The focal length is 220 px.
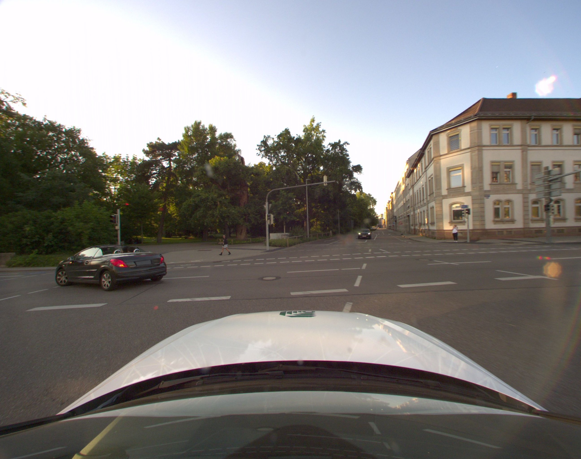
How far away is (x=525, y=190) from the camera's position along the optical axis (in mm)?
21801

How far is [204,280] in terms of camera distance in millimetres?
7698

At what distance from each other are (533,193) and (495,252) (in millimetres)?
16367

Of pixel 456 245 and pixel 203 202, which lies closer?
pixel 456 245

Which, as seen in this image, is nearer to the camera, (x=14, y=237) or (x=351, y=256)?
(x=351, y=256)

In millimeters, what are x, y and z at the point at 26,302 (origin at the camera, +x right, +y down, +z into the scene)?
(-7129, 1950, 5775)

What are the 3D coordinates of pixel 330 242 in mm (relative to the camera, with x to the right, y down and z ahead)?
(4252, 1724, 25922)

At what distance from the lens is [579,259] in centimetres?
923

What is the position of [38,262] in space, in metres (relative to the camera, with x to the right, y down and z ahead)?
(-15.68, 2.09, 13.32)

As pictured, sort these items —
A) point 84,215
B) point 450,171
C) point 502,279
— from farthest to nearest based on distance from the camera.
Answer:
point 450,171 > point 84,215 > point 502,279

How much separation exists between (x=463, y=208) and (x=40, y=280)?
29.9 meters

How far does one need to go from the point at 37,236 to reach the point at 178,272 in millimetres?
12191

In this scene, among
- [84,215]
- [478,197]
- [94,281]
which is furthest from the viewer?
[478,197]

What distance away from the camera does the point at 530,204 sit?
72.7 ft

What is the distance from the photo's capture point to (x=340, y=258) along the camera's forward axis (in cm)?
1221

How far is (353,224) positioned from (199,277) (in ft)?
184

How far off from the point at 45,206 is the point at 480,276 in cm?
2844

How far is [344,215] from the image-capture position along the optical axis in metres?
57.1

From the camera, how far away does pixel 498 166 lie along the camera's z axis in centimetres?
2182

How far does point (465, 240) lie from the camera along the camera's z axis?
21864 millimetres

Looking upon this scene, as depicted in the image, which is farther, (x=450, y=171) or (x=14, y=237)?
(x=450, y=171)

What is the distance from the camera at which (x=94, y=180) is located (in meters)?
32.9

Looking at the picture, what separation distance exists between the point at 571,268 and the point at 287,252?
46.5 feet
